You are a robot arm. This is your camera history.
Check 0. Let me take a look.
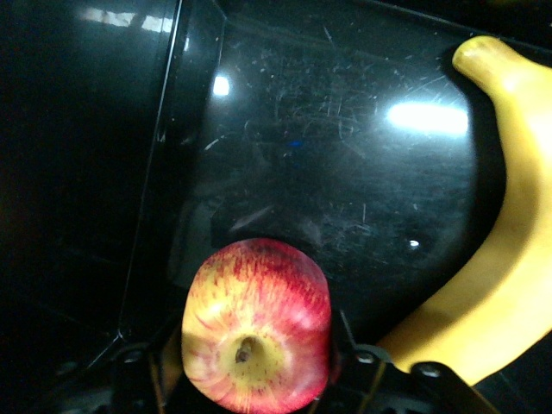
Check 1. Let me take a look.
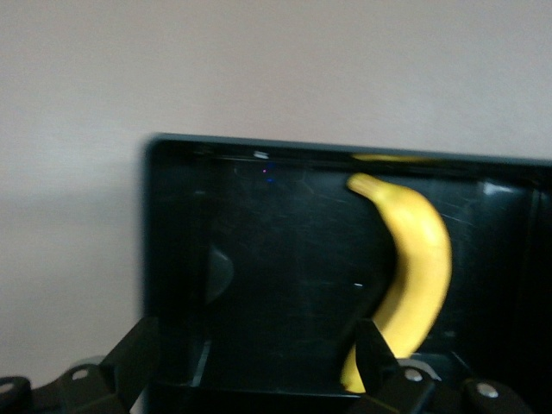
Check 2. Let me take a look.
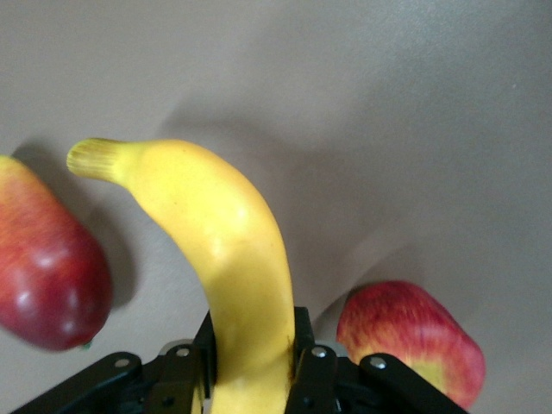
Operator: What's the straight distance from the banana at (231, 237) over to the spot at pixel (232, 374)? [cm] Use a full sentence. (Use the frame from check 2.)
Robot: The spot at pixel (232, 374) lies at a distance from the banana at (231, 237) of about 5.4 cm.
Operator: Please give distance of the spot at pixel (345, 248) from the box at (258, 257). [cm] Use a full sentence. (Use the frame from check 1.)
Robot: The real-world distance between the spot at pixel (345, 248) and the box at (258, 257) is approximately 7.8 cm.
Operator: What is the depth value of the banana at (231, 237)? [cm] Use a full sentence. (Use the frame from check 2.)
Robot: The photo places the banana at (231, 237) at a depth of 12.0 cm.
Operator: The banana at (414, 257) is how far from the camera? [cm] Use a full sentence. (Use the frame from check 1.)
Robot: The estimated depth of the banana at (414, 257) from the camera is 26.2 cm.
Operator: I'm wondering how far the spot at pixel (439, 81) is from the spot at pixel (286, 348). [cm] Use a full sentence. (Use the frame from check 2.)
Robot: The 3D distance between the spot at pixel (286, 348) and the spot at pixel (439, 81) comes to 16.9 cm.
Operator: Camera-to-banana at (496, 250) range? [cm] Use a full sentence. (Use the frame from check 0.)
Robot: The range from the camera to the banana at (496, 250) is 15.6 cm.
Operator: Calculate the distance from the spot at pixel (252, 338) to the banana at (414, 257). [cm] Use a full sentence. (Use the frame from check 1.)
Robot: The distance separating the spot at pixel (252, 338) and the banana at (414, 257) is roughly 16.2 cm.
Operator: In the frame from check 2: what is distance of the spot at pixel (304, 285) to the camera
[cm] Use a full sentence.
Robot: Measured from the camera, the spot at pixel (304, 285) is 22.3 cm away.
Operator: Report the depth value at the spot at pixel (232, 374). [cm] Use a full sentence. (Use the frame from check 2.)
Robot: The spot at pixel (232, 374) has a depth from the camera of 12.8 cm.
